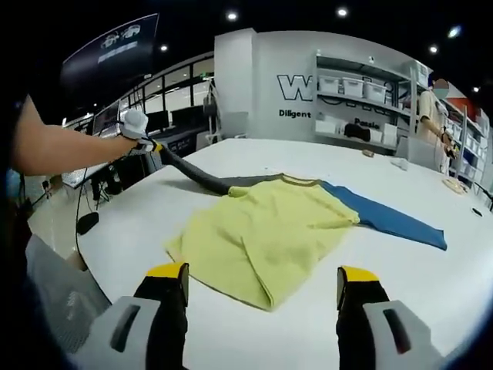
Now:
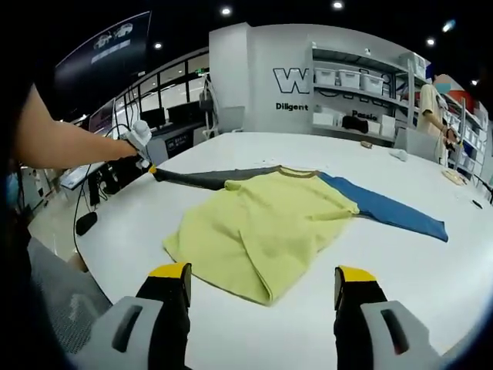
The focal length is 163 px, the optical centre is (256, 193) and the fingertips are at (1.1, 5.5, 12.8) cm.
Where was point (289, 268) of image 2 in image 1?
[290, 275]
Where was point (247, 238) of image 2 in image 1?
[249, 245]
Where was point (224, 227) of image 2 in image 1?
[227, 233]
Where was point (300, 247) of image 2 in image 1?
[301, 254]
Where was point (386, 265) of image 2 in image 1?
[387, 273]
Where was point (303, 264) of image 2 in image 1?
[304, 271]
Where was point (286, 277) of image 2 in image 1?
[287, 283]
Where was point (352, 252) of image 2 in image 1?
[353, 261]
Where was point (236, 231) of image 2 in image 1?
[239, 237]
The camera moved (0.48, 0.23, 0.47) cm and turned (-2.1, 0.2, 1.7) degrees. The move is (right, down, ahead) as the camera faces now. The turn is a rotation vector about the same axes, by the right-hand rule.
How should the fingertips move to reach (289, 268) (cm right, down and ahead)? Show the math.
Match in image 1: (290, 275)
Lens distortion: too large to triangulate
Depth ~ 20.5 cm
Right of the camera ~ 4.6 cm
Down from the camera ~ 10.3 cm
Offset = (right, down, depth) - fingertips = (4.6, 10.3, 20.5) - (1.1, 5.5, 12.8) = (3.5, 4.8, 7.7) cm
If I closed now, would that point be between the fingertips? no
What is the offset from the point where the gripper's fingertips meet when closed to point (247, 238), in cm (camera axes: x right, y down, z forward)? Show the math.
Match in image 1: (249, 245)
Lens distortion: small
Corrected for the turn = (249, 245) rotated by (2.1, -0.2, -1.7) degrees = (250, 239)
Disparity in x = 250 - 247 = 3 px, too small to triangulate
Depth ~ 25.7 cm
Right of the camera ~ -1.4 cm
Down from the camera ~ 7.3 cm
Offset = (right, down, depth) - fingertips = (-1.4, 7.3, 25.7) - (1.1, 5.5, 12.8) = (-2.5, 1.8, 12.9) cm
If I closed now, would that point be between the fingertips? no
